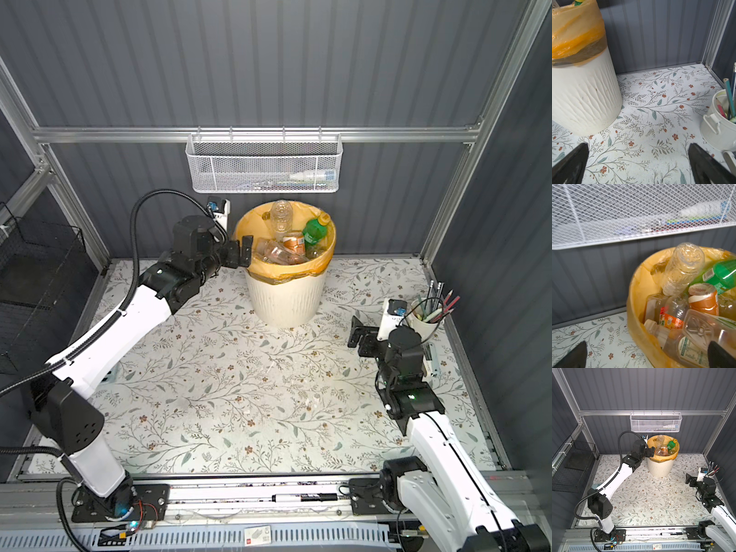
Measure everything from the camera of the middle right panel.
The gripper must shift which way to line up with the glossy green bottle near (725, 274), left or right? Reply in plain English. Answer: The glossy green bottle near (725, 274) is positioned to the gripper's right.
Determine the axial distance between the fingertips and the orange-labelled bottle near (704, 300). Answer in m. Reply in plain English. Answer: The approach depth from the fingertips to the orange-labelled bottle near (704, 300) is about 0.135 meters.
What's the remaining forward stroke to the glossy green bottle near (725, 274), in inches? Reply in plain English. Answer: The gripper's remaining advance to be level with the glossy green bottle near (725, 274) is 6.5 inches.
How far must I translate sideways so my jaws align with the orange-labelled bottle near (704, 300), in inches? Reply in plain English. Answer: The off-center distance of the orange-labelled bottle near (704, 300) from the gripper centerline is 4.6 inches right.
